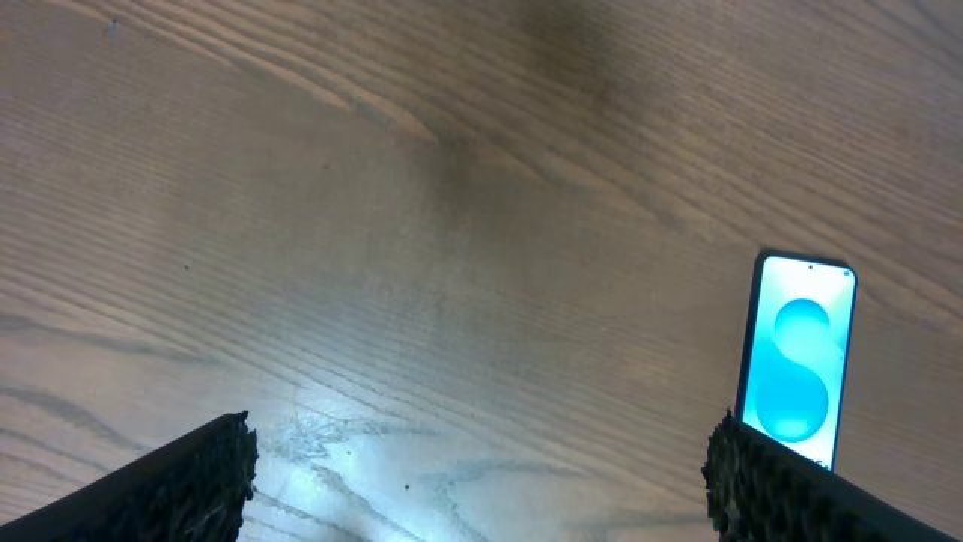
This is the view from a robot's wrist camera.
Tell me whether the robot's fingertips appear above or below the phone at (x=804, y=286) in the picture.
In the picture, the robot's fingertips are below the phone at (x=804, y=286).
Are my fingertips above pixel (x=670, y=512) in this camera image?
Yes.
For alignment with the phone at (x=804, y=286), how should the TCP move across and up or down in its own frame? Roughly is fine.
It's 9 inches right and 4 inches down.
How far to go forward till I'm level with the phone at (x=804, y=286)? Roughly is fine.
9 inches more.
